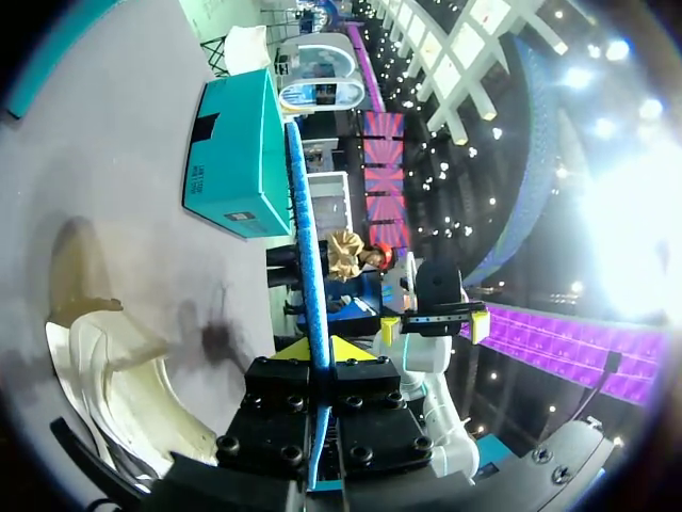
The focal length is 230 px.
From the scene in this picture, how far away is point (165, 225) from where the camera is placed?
0.262m

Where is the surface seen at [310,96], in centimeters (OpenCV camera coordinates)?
(-61.1, -421.7, 490.3)

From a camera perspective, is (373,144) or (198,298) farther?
(373,144)

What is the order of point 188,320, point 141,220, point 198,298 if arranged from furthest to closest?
point 198,298 → point 188,320 → point 141,220

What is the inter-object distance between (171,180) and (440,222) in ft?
21.802

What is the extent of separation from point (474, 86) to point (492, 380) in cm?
699.1

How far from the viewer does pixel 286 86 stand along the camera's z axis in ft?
14.440

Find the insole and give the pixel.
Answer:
(303, 235)

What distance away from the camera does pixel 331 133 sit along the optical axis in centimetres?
657.6

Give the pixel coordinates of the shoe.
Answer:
(117, 372)

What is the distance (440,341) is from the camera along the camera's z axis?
368 mm

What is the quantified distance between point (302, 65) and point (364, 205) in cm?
460.3

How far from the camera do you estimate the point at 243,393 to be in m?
0.452

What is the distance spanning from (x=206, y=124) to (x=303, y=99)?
6179mm

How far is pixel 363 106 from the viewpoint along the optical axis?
6.264 m

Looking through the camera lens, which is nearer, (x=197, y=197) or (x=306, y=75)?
(x=197, y=197)

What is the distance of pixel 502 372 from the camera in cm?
368.1

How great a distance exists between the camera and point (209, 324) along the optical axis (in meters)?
0.371

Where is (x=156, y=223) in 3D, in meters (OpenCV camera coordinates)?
(-0.245, -0.044, 0.238)
